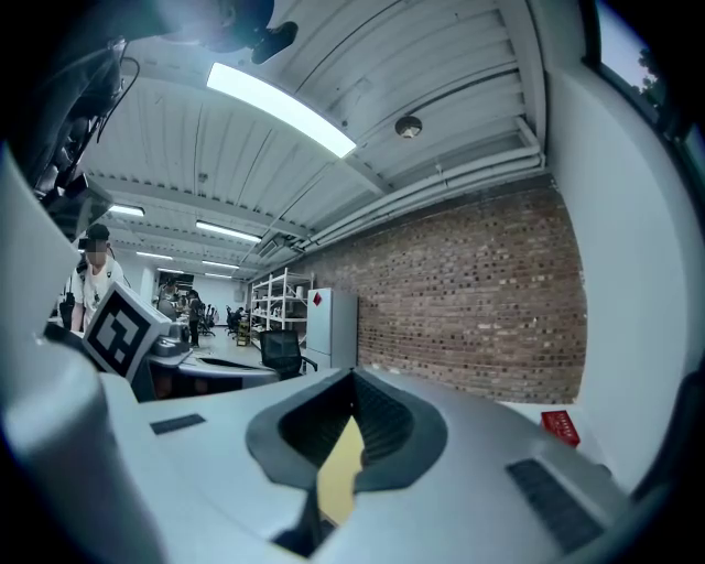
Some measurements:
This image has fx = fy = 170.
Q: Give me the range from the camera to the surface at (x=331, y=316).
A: Its depth is about 6.3 ft.
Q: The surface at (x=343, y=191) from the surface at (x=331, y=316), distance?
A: I get 5.4 ft.
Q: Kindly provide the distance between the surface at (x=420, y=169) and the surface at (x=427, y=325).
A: It's about 5.8 ft.
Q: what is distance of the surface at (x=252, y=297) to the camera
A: Roughly 13.6 ft.
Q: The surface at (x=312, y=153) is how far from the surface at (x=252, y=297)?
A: Somewhere around 13.1 ft.
